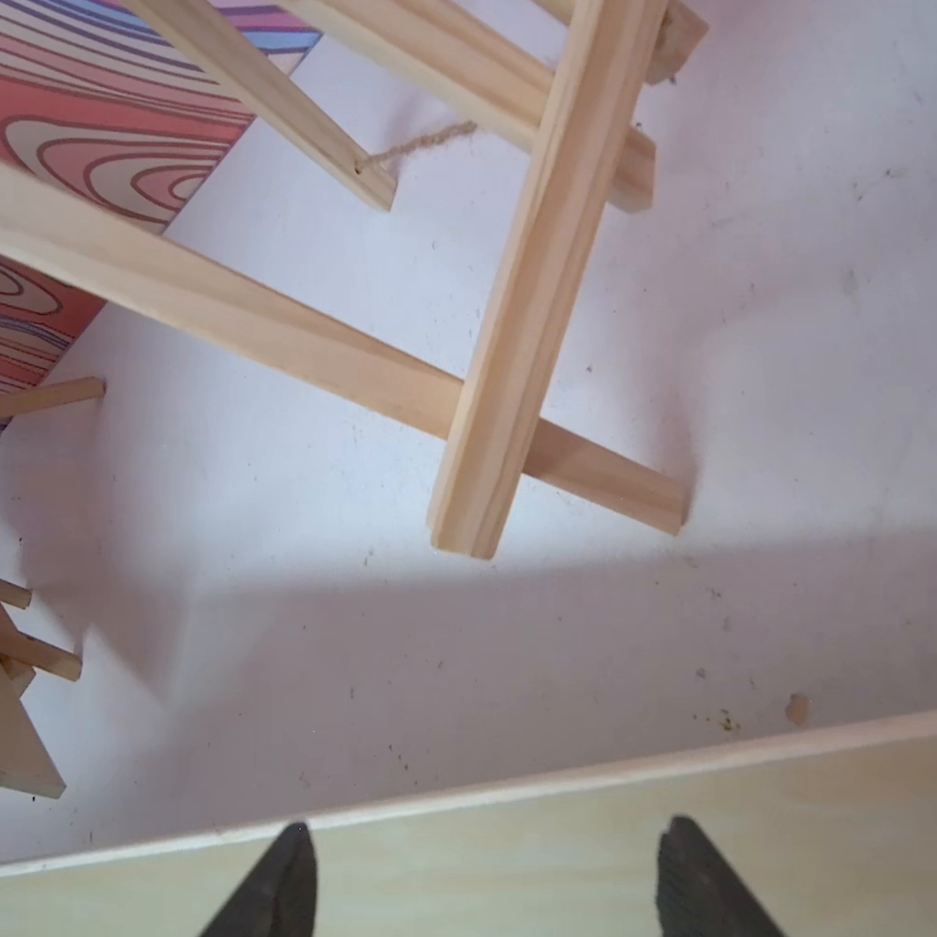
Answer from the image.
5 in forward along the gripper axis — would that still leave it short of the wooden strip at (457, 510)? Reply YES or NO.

NO

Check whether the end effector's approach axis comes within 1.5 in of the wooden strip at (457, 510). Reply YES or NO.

YES

